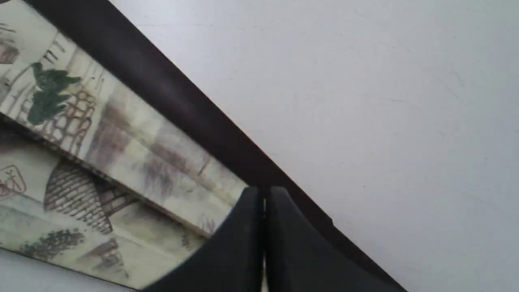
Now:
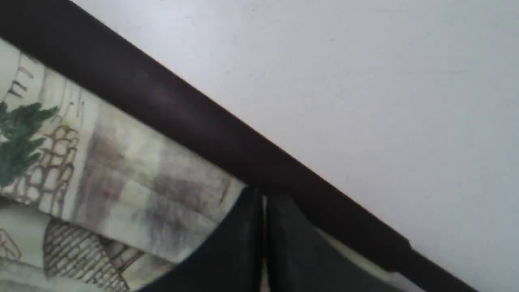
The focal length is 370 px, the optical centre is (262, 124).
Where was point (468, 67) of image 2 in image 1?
[392, 95]
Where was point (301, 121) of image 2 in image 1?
[272, 114]
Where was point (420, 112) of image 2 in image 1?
[356, 121]
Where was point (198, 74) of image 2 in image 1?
[201, 67]
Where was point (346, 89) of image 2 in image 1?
[308, 96]
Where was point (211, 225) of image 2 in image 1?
[193, 184]
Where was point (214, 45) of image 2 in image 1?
[217, 48]
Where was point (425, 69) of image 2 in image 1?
[364, 91]
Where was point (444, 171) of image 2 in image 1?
[368, 164]
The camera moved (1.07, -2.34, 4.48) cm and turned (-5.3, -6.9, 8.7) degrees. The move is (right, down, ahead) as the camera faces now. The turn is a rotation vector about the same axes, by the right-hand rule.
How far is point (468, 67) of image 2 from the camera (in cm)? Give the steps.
Match in image 1: (392, 95)
Lens distortion: small
Corrected for the turn = (392, 95) rotated by (5.3, 6.9, -8.7) degrees = (438, 34)
Disparity in y = 34 - 67 = -33 px
Pixels from centre = 34 - 124 = -90 px
Depth = (focal length * move down - pixels from centre * move ahead) / disparity = (370 * (-2.34) - (-90) * 4.48) / (-33) = (-865.8 - (-403.2)) / (-33) = -462.6 / (-33) = 14.0 cm
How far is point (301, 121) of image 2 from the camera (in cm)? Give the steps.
Match in image 1: (272, 114)
Lens distortion: small
Corrected for the turn = (272, 114) rotated by (5.3, 6.9, -8.7) degrees = (313, 75)
Disparity in y = 75 - 121 = -46 px
Pixels from centre = 75 - 124 = -49 px
Depth = (focal length * move down - pixels from centre * move ahead) / disparity = (370 * (-2.34) - (-49) * 4.48) / (-46) = (-865.8 - (-219.52)) / (-46) = -646.28 / (-46) = 14.0 cm
